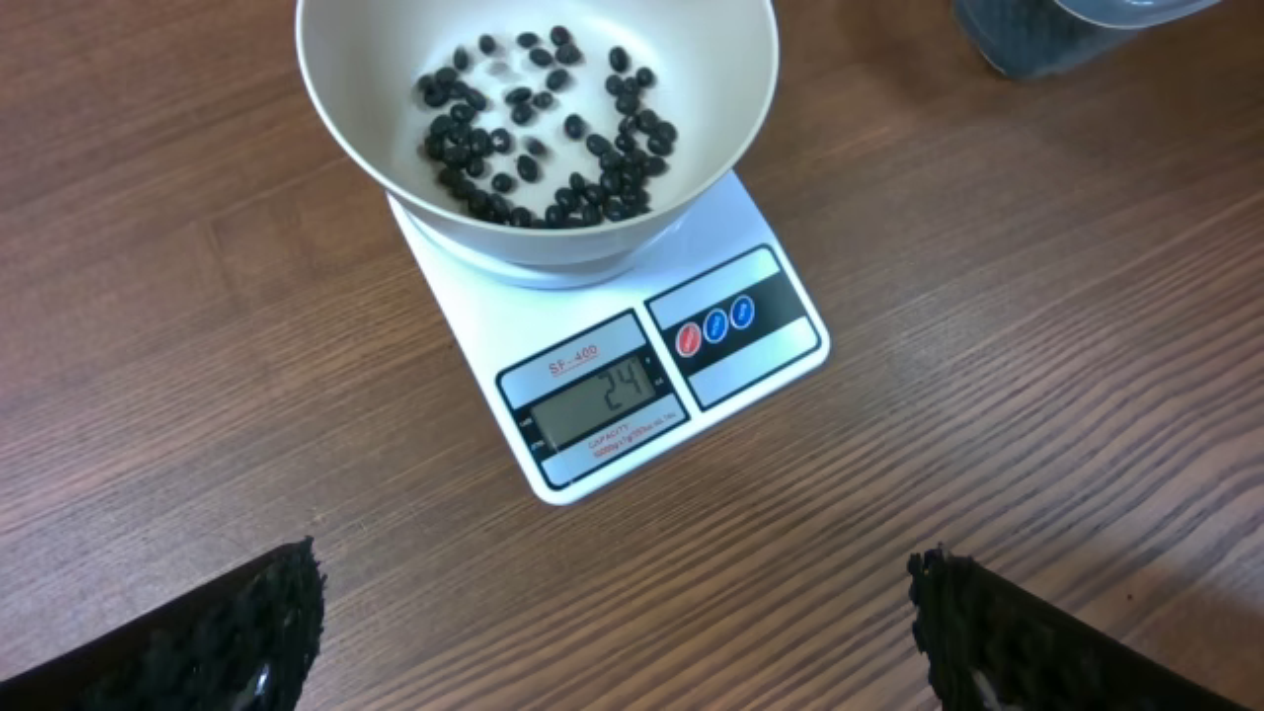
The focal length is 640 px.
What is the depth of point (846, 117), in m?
0.35
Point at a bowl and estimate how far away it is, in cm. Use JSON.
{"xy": [376, 42], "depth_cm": 25.1}
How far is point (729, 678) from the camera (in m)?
0.27
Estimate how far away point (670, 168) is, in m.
0.28
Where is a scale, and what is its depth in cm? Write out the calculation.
Location: (625, 346)
Edges: (466, 359), (757, 213)
Size in pixels = √((757 − 466)² + (359 − 213)²) = 326 px
Physical size ≈ 14.9 cm
Distance from the camera = focal length × physical size / size in pixels = 640 × 14.9 / 326 = 29.3 cm
